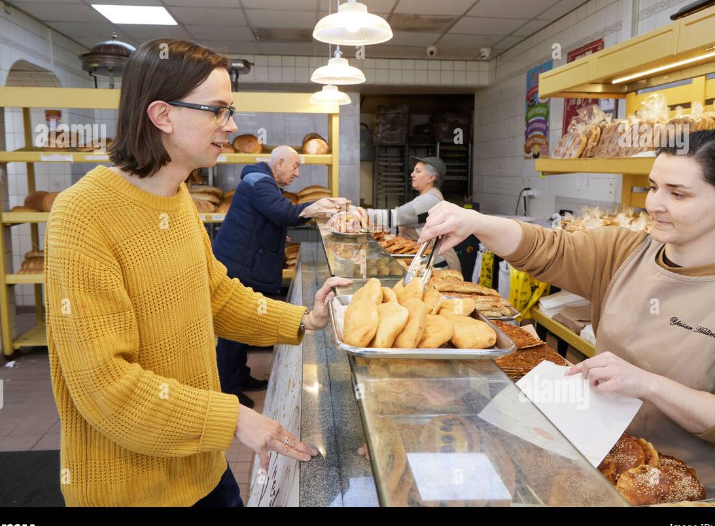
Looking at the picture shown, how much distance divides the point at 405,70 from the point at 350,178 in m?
1.92

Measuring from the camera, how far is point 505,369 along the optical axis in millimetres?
1934

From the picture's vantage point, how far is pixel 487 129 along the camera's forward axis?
8766mm

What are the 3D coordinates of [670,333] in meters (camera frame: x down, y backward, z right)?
(0.20, -1.52, 0.88)

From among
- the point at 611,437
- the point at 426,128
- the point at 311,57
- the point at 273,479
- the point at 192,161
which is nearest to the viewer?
the point at 611,437

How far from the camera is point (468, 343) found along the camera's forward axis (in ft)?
4.17

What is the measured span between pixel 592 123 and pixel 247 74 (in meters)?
6.25

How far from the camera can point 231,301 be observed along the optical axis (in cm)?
176

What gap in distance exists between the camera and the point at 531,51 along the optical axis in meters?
7.01

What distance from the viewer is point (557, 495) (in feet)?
2.76

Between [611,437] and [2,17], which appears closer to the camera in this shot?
[611,437]

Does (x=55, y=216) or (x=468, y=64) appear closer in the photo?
(x=55, y=216)

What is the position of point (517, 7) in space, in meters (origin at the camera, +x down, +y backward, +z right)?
(-2.79, -5.87, 1.75)

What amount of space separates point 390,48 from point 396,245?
4.93 metres

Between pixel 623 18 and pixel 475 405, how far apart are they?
5.20 meters

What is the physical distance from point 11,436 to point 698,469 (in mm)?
4186

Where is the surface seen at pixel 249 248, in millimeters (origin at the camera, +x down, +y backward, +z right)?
(-115, -4227, -838)

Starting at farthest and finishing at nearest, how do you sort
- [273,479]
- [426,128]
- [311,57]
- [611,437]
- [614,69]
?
[426,128] → [311,57] → [614,69] → [273,479] → [611,437]

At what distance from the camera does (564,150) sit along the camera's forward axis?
344cm

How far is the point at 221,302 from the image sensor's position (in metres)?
1.75

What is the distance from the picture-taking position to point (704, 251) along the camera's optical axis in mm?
1537

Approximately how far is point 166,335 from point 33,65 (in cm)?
658

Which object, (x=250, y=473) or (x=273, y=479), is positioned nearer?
(x=273, y=479)
